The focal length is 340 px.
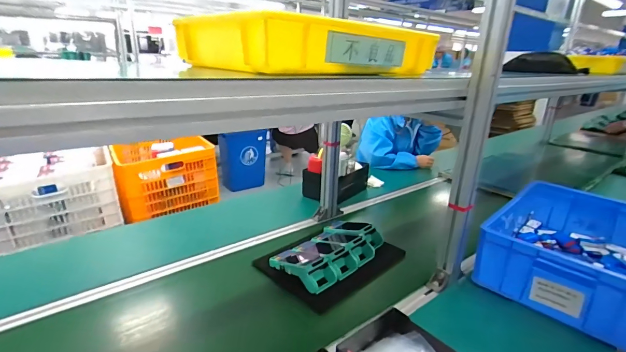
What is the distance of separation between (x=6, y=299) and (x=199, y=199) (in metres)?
0.874

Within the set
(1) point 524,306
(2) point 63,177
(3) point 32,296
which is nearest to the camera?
(1) point 524,306

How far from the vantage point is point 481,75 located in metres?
0.659

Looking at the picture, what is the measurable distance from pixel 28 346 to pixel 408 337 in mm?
742

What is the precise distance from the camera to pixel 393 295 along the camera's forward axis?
855 millimetres

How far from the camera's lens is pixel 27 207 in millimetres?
1320

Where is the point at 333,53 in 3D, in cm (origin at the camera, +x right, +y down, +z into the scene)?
(3.1, -18.4, 51.0)

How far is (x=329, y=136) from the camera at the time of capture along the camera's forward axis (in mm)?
1055

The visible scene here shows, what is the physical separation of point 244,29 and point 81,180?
1.321 metres

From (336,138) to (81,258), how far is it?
1073 millimetres

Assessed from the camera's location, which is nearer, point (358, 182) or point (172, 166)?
point (358, 182)

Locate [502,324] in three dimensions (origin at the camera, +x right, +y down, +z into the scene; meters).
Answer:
(0.429, 0.335, 0.768)

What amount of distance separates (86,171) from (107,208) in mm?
184

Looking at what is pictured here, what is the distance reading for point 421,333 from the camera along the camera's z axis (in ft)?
2.040

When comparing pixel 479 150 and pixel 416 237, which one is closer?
pixel 479 150

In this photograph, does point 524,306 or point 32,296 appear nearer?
point 524,306

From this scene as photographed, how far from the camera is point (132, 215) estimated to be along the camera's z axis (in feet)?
5.256

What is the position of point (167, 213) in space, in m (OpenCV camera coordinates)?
(-0.728, 0.186, 1.706)

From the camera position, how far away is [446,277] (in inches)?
31.48

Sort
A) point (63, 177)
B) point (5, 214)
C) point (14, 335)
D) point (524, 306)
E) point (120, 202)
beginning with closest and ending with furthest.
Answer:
1. point (14, 335)
2. point (524, 306)
3. point (5, 214)
4. point (63, 177)
5. point (120, 202)

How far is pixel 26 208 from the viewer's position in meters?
1.320

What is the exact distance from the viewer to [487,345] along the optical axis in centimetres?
76.0

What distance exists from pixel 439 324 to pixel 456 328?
42mm
